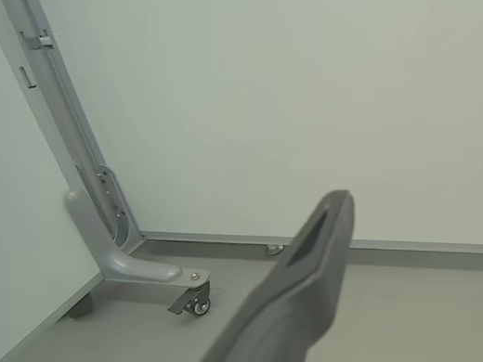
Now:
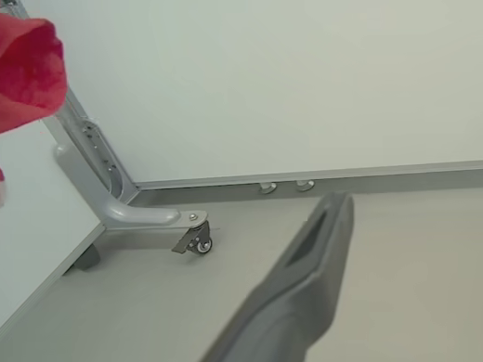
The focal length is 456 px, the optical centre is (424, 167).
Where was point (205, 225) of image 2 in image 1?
[206, 285]
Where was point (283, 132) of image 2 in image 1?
[298, 197]
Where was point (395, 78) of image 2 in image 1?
[417, 155]
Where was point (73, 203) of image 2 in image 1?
[76, 249]
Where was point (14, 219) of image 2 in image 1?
[12, 264]
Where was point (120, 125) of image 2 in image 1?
[135, 173]
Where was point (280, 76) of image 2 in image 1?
[301, 142]
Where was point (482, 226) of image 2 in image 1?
out of view
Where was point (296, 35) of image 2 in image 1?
[323, 105]
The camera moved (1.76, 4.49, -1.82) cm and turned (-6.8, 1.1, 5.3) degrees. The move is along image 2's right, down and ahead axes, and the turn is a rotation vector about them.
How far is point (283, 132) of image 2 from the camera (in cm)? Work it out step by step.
Same point in image 1: (298, 197)
Lens distortion: small
With the camera's turn undone = (298, 197) rotated by (6.8, -1.1, -5.3) degrees = (290, 155)
Disparity in y = 155 - 132 = 23 px
Pixels from centre = 155 - 167 = -12 px
Depth = (focal length * move down - pixels from centre * move ahead) / disparity = (456 * 4.49 - (-12) * (-1.82)) / 23 = (2047.44 - 21.84) / 23 = 2025.6 / 23 = 88.1 cm
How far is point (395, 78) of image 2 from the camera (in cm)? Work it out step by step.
Same point in image 1: (417, 155)
Lens distortion: small
With the camera's turn undone = (417, 155) rotated by (6.8, -1.1, -5.3) degrees = (405, 102)
Disparity in y = 102 - 78 = 24 px
Pixels from centre = 102 - 167 = -65 px
Depth = (focal length * move down - pixels from centre * move ahead) / disparity = (456 * 4.49 - (-65) * (-1.82)) / 24 = (2047.44 - 118.3) / 24 = 1929.14 / 24 = 80.4 cm
